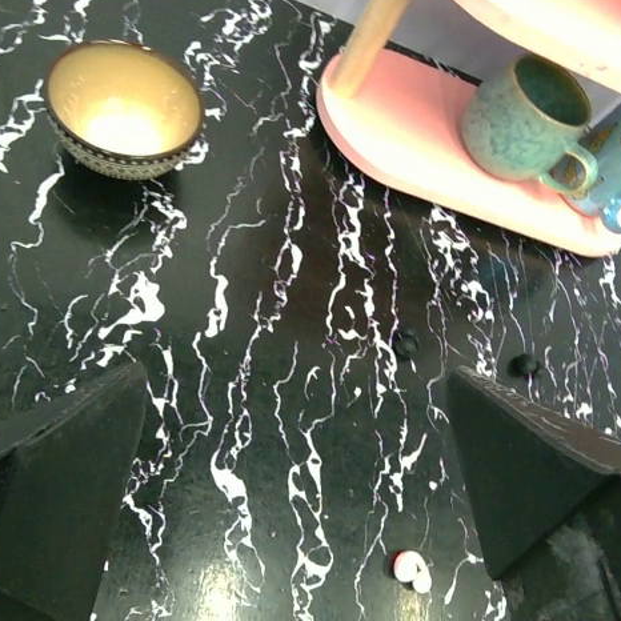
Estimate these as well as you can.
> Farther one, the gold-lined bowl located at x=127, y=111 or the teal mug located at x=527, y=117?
the teal mug
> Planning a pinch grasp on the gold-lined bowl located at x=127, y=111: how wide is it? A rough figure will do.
11 centimeters
